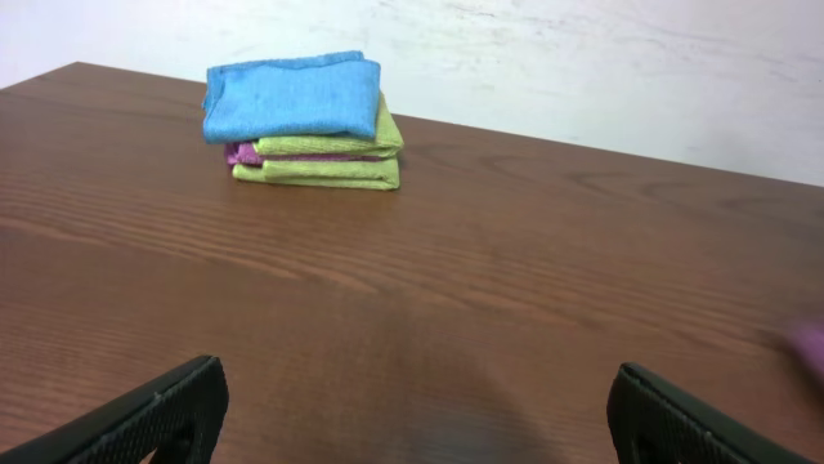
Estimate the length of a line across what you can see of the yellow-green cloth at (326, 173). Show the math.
Real span: about 16.5 cm
Opposite edges: (232, 173), (398, 173)
Span in pixels = 398 - 232 = 166 px
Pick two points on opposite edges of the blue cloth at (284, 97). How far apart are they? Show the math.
Real span: about 17.1 cm
Opposite edges: (205, 100), (378, 94)
Span in pixels = sqrt((378 - 205)^2 + (100 - 94)^2) = 173 px
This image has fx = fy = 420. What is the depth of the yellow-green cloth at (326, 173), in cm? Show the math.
Depth = focal length * real span / span in pixels = 420 * 16.5 / 166 = 41.7 cm
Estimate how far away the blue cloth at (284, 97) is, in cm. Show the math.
Depth = focal length * real span / span in pixels = 420 * 17.1 / 173 = 41.5 cm
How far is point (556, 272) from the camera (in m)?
0.38
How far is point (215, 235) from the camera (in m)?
0.36
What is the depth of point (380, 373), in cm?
27.4
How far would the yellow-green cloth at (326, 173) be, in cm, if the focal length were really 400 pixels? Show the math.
Depth = focal length * real span / span in pixels = 400 * 16.5 / 166 = 39.8 cm
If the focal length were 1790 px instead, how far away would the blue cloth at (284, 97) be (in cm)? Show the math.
Depth = focal length * real span / span in pixels = 1790 * 17.1 / 173 = 176.9 cm
